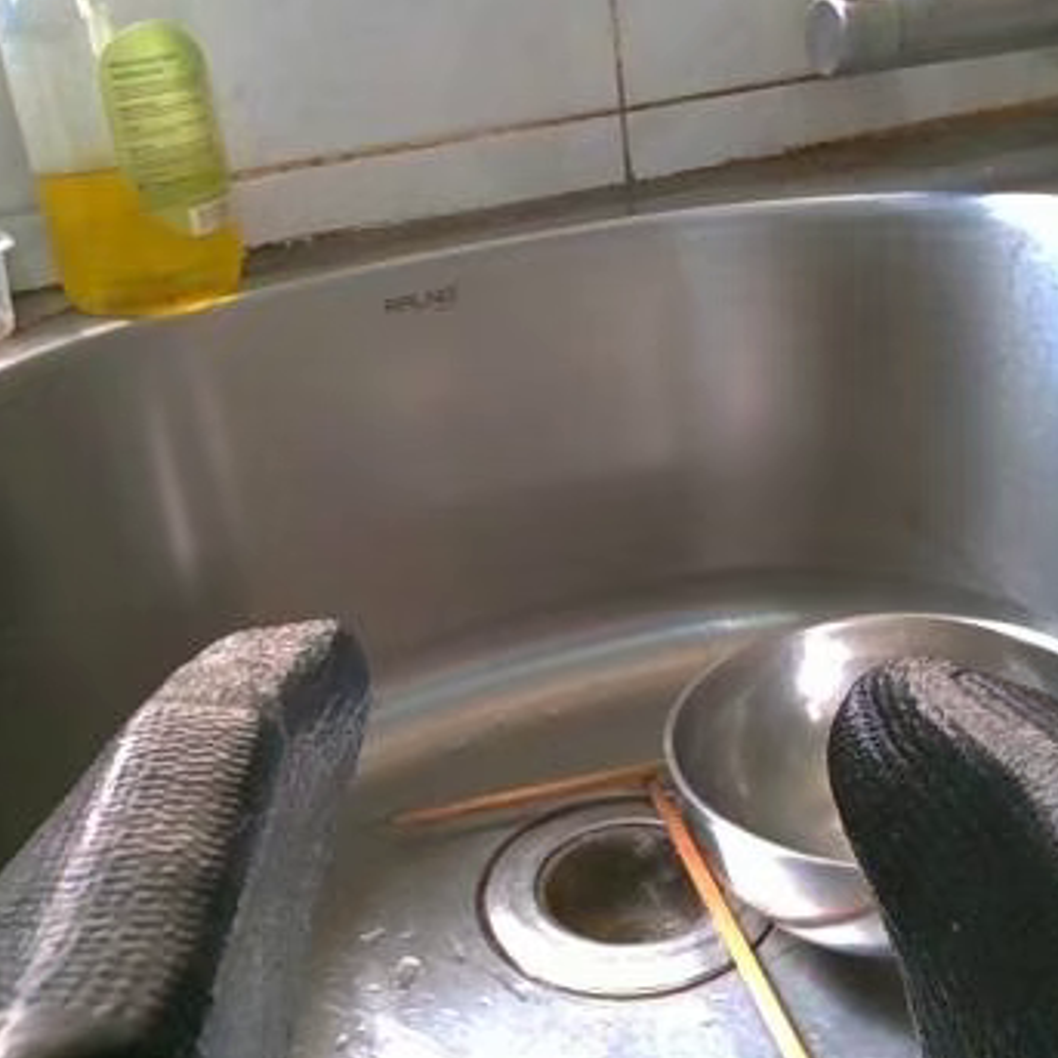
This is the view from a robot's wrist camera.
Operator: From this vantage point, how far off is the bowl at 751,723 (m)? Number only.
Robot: 0.44
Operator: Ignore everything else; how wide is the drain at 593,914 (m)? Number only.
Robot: 0.07
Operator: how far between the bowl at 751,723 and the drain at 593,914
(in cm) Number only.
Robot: 9
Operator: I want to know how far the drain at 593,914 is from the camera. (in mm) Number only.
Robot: 435
